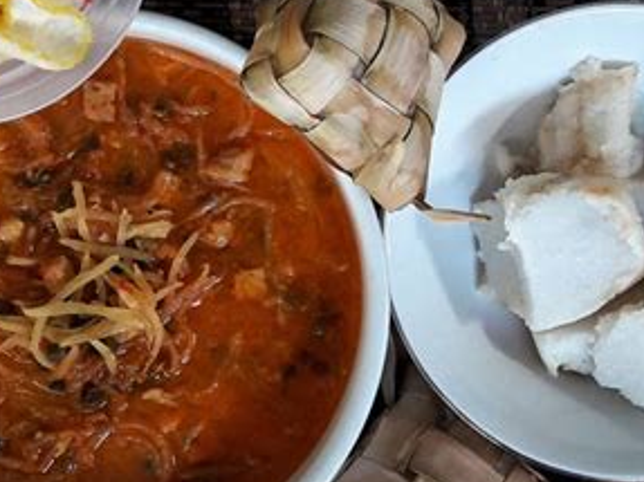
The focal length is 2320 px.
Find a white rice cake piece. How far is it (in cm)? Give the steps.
Position in the image: (562, 247)
Edge pixels: (483, 258), (642, 234)
Size in the image = √((642 - 483)² + (258 - 234)²) = 161 px
Physical size ≈ 5.3 cm
Distance = focal length × physical size / size in the image = 2320 × 5.3 / 161 = 76.4 cm
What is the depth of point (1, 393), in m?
0.771
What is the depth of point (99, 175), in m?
0.771
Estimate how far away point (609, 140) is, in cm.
76.7
